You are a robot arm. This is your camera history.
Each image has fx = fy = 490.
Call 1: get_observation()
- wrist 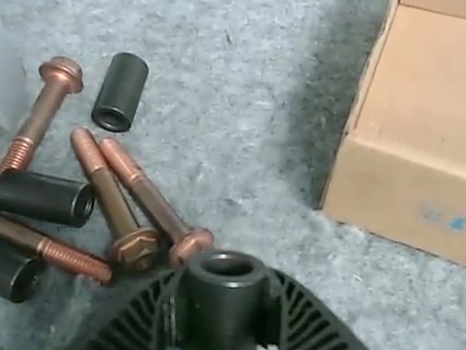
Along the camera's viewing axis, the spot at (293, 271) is 182 millimeters out.
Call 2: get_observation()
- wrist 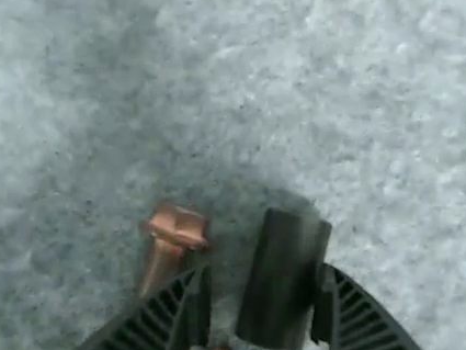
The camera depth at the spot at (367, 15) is 143 millimeters.
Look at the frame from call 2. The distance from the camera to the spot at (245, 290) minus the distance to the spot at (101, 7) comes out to -21 millimeters.
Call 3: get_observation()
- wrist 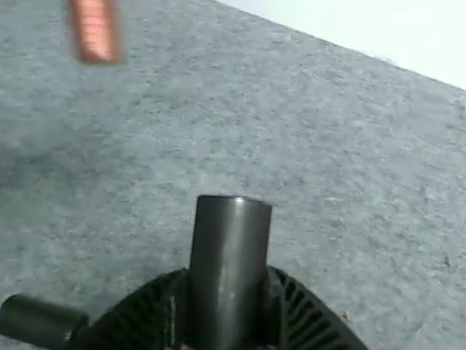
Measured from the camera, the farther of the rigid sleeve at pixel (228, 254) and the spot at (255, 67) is the spot at (255, 67).
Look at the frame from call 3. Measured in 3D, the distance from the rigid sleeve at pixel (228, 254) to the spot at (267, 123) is 243 millimeters.
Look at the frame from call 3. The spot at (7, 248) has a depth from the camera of 251 millimeters.
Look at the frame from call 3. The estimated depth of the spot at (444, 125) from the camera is 371 millimeters.
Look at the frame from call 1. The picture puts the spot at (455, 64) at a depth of 241 millimeters.
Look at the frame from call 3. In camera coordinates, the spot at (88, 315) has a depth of 222 millimeters.
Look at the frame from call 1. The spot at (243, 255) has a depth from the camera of 127 millimeters.
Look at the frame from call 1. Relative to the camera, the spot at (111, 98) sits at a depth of 213 millimeters.
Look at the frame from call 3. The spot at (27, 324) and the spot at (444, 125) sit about 311 millimeters from each other.
